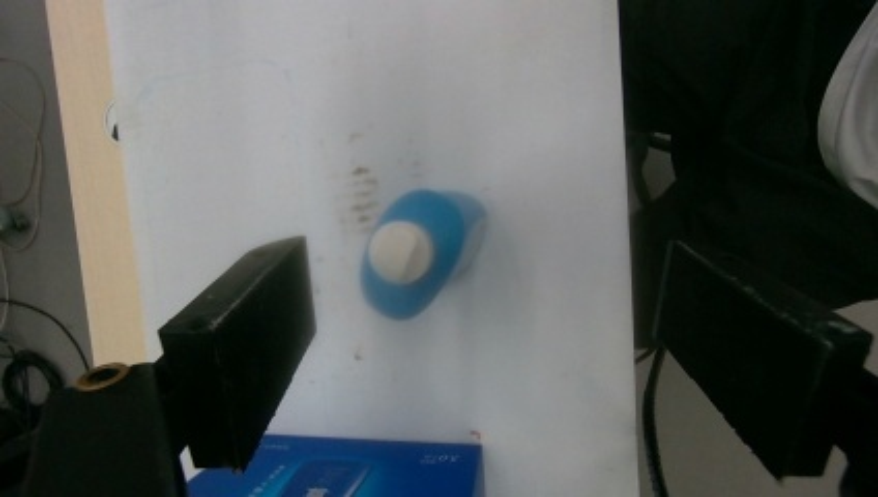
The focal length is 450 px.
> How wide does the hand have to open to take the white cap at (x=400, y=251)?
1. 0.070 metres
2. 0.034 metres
2
